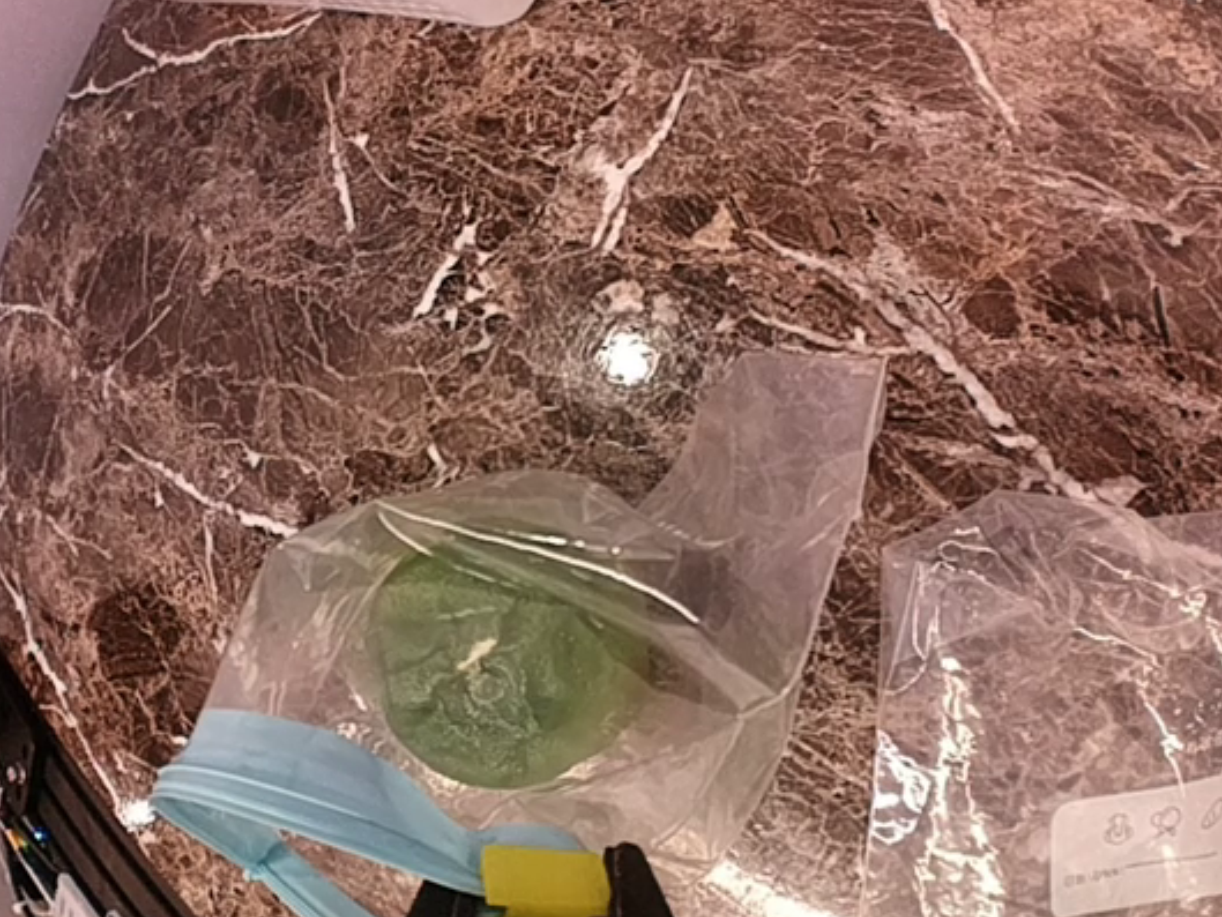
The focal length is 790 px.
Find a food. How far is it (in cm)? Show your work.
Position in the image: (509, 684)
Edges: (462, 782), (528, 585)
Apparent span = sqrt((528 - 462)**2 + (782 - 585)**2) = 208 px
True span ~ 4.8 cm
Distance = focal length * true span / apparent span = 790 * 4.8 / 208 = 18.2 cm
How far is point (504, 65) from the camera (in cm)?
27.1
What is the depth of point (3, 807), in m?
0.41
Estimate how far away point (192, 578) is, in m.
0.33
